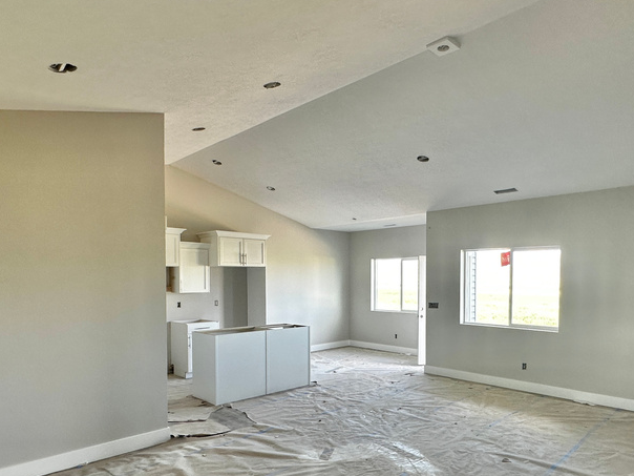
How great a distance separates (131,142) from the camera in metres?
4.16

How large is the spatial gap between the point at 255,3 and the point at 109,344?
287 centimetres

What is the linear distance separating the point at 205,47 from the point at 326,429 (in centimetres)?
357

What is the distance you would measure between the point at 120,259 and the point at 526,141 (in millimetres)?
4031

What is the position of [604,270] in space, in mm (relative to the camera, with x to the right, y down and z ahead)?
(3475, 412, 5392)

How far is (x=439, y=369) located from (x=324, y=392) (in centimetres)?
213

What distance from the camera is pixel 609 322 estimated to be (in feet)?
17.4

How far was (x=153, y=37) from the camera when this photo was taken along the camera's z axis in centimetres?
276

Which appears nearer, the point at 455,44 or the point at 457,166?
the point at 455,44

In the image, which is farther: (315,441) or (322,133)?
(322,133)

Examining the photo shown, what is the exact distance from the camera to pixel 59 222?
12.3ft

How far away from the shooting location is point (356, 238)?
33.7ft

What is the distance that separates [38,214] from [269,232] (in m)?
5.36

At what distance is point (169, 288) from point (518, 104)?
586 centimetres

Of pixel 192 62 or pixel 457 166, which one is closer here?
pixel 192 62

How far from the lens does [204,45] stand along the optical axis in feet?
9.70

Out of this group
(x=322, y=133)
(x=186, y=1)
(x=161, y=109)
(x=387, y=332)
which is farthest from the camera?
(x=387, y=332)

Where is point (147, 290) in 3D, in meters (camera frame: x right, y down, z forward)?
(-1.50, 0.49, 4.14)

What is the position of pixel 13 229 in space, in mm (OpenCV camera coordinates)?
(-2253, -35, 3573)

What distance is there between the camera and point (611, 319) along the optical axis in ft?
17.3

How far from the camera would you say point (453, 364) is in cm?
692

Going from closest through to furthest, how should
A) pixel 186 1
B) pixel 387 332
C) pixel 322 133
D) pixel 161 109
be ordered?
pixel 186 1 < pixel 161 109 < pixel 322 133 < pixel 387 332

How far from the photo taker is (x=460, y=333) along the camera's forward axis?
22.6ft
